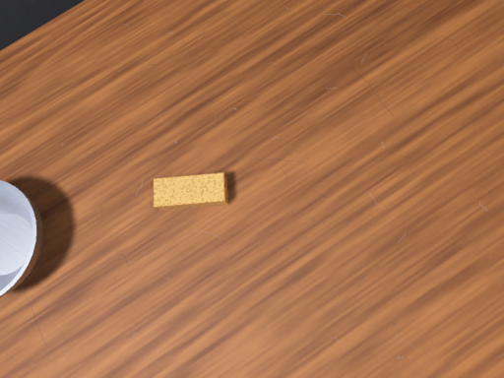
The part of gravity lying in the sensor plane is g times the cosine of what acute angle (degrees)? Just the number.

76

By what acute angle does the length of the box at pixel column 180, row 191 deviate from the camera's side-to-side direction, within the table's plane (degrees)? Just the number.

4

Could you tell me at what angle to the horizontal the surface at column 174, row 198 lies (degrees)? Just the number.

1

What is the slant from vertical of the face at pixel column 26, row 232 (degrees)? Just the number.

90

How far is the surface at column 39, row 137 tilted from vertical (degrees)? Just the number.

90

